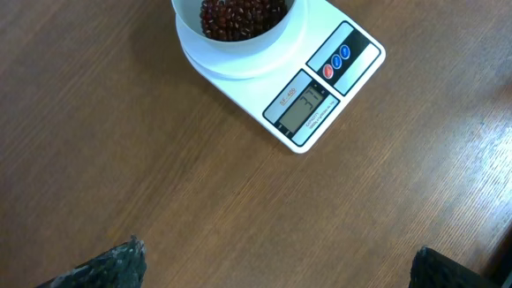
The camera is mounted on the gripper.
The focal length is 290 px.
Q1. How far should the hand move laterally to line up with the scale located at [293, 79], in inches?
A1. 0.4 in right

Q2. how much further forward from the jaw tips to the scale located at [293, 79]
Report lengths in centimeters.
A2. 24.7 cm

